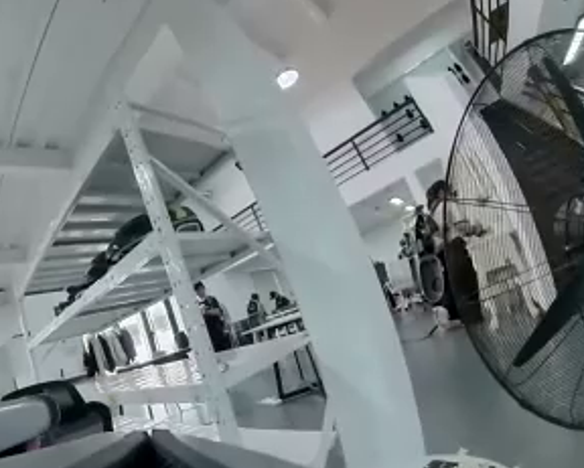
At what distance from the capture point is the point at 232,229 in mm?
1035

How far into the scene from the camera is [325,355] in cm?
101.8

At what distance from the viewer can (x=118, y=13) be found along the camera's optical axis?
54.92 inches

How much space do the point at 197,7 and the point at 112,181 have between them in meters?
0.97

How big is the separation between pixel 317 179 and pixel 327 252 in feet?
0.82

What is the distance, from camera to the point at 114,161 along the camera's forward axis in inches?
37.75

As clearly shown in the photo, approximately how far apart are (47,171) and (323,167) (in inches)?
79.20

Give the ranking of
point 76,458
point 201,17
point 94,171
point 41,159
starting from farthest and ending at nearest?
point 41,159 > point 201,17 > point 94,171 > point 76,458

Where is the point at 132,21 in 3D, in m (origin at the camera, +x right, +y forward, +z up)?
(-0.799, 1.492, 1.301)

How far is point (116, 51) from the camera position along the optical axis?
5.212 ft

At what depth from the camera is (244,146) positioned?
1175mm

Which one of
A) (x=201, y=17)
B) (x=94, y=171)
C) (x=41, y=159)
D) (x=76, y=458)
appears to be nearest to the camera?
(x=76, y=458)

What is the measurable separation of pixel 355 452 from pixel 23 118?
8.529 ft

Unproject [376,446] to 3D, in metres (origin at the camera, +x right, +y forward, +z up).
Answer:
(0.329, 0.931, -0.674)

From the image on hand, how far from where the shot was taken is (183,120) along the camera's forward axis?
112.1cm

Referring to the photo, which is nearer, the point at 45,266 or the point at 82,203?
the point at 82,203

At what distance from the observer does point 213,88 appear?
1243mm

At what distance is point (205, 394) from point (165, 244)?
394 mm

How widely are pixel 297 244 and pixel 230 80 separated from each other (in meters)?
0.72

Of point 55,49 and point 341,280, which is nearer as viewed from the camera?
point 341,280

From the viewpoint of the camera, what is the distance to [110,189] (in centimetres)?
109.1

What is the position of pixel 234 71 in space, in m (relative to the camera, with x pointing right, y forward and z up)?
(-0.194, 1.212, 0.666)

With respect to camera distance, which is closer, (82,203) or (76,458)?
(76,458)
